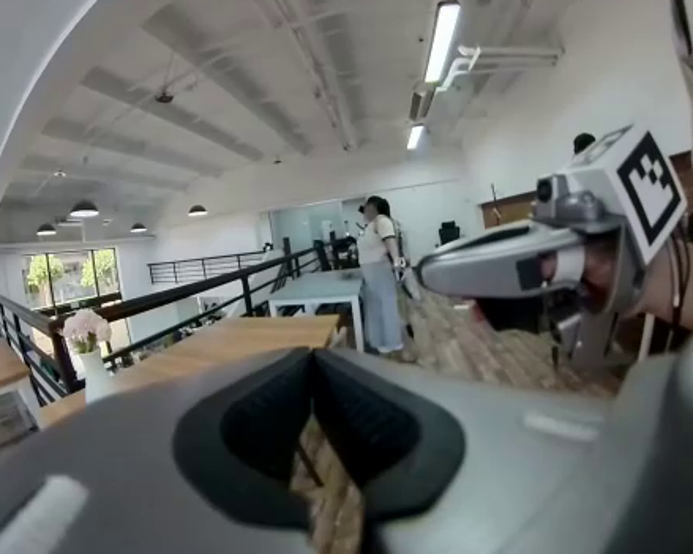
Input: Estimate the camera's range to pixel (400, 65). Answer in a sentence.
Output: Pixel (400, 65) has a depth from the camera of 258 centimeters.
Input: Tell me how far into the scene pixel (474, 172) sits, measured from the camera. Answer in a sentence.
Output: Seen from the camera, pixel (474, 172) lies at a depth of 506 centimeters.
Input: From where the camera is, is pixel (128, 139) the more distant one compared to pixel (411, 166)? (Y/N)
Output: N
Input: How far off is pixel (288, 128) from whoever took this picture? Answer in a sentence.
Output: Relative to the camera, pixel (288, 128) sits at a depth of 438 centimeters.
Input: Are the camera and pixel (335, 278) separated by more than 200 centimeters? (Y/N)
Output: Y
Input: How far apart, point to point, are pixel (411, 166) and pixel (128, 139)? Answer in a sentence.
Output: The straight-line distance between pixel (411, 166) and pixel (128, 139) is 662 centimeters.
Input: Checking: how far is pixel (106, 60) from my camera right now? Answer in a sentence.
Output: From where the picture was taken, pixel (106, 60) is about 120 centimeters away.
